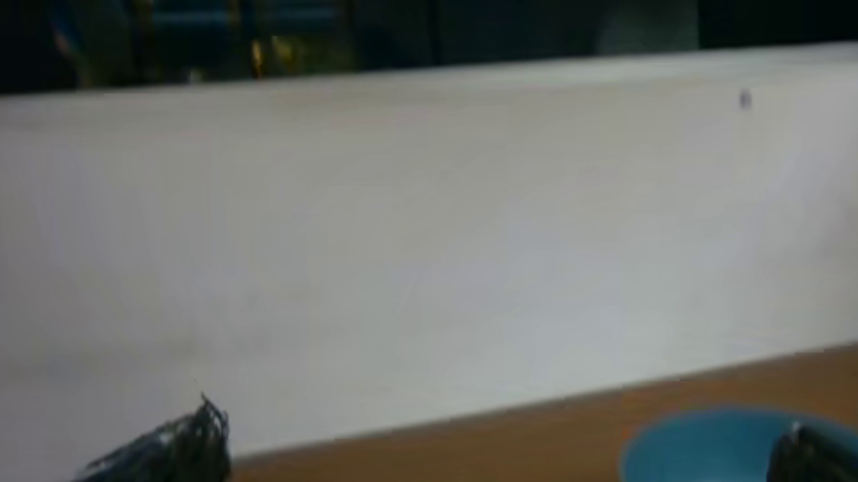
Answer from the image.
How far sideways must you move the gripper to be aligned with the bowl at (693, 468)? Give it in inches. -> The left/right displacement of the bowl at (693, 468) relative to the tool tip is 5.3 inches right.
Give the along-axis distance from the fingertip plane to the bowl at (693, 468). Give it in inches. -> The forward offset of the bowl at (693, 468) from the gripper's fingertips along the tool axis is 9.3 inches.
